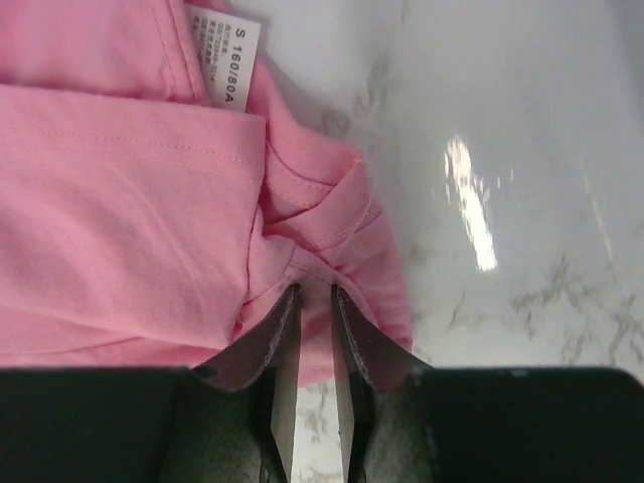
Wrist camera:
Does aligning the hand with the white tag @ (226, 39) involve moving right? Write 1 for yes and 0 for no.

0

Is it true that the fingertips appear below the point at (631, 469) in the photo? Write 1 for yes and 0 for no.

0.

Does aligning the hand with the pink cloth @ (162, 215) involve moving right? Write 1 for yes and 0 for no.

0

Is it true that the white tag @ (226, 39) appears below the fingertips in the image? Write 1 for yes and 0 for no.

0.

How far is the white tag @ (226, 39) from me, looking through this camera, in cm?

12.7 centimeters.

